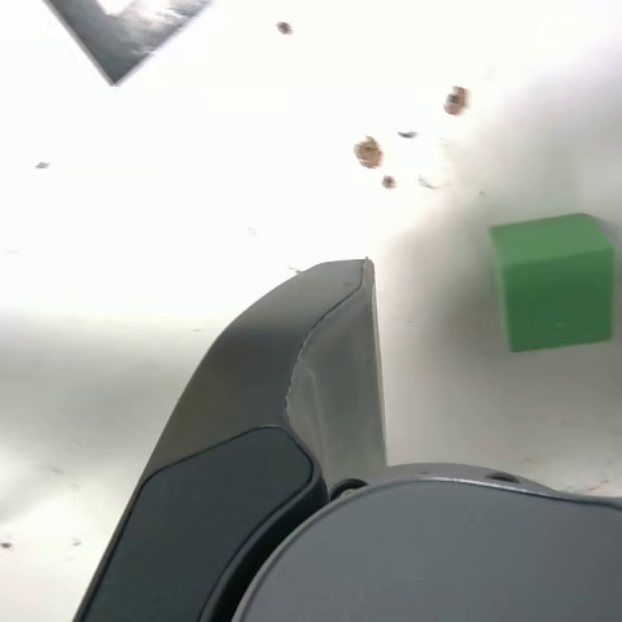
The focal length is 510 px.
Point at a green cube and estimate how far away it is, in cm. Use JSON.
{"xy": [555, 262], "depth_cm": 18.4}
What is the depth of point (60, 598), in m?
0.409
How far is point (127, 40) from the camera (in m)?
0.196
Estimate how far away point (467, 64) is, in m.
0.190
